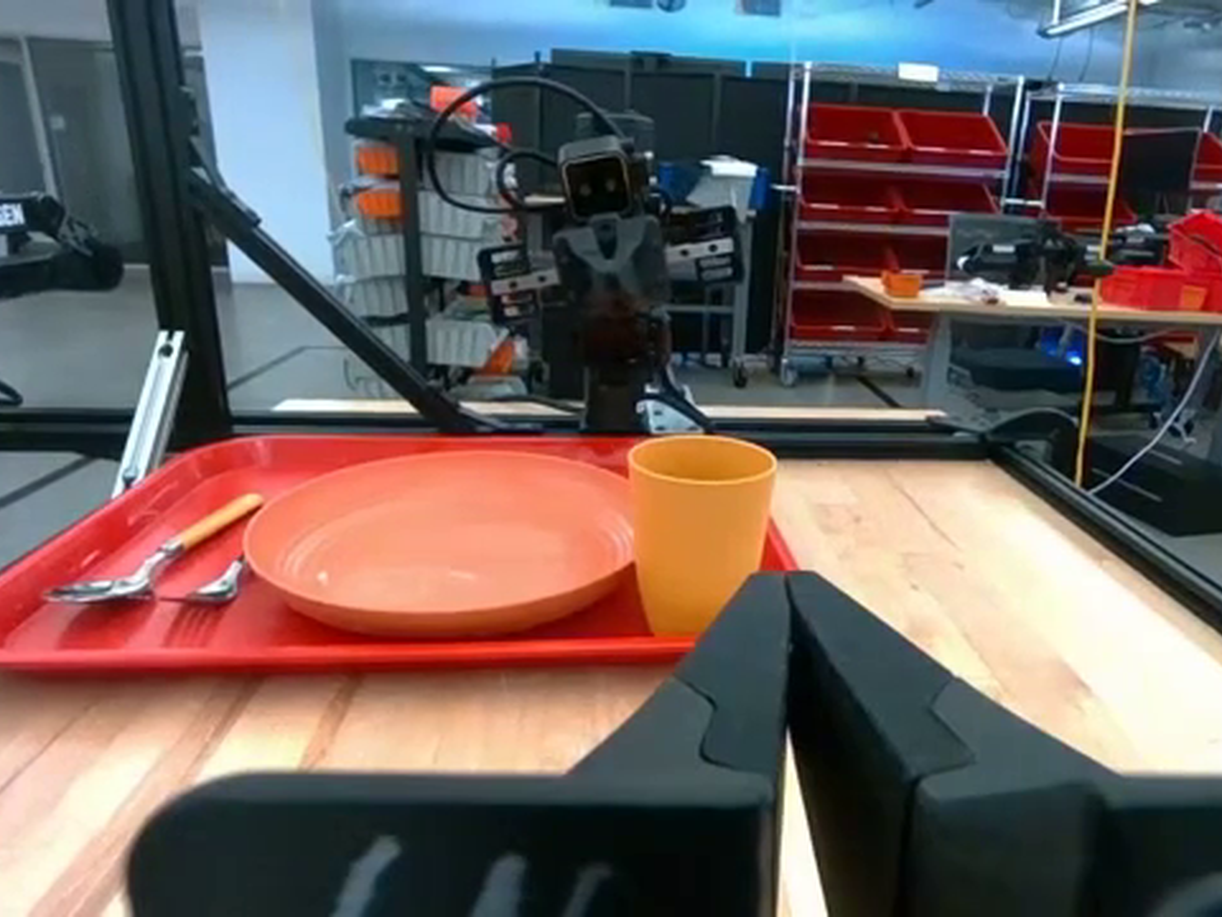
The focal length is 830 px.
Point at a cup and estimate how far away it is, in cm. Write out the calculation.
Location: (681, 531)
Opposite edges: (635, 536), (765, 536)
Apparent span = 765 - 635 = 130 px
Real span ≈ 6.6 cm
Distance = focal length · real span / apparent span = 830 · 6.6 / 130 = 42.1 cm
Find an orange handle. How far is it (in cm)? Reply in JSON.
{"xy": [199, 533], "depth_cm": 52.9}
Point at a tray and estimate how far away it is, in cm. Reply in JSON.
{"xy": [217, 472], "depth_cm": 64.3}
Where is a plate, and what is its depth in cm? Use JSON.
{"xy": [444, 546], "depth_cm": 52.7}
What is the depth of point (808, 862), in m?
0.309
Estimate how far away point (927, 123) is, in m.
3.685
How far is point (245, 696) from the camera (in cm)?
38.5
